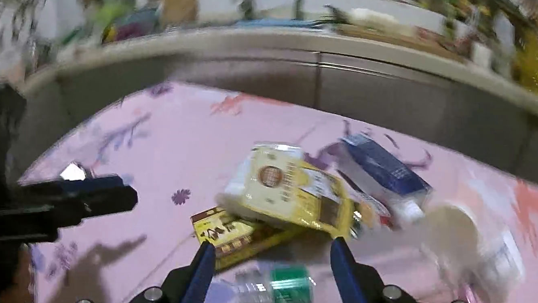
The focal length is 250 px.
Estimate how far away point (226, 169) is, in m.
0.348
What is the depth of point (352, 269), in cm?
9.7
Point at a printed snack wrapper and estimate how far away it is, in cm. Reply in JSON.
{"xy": [277, 189], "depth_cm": 22.3}
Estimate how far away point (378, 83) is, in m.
0.560
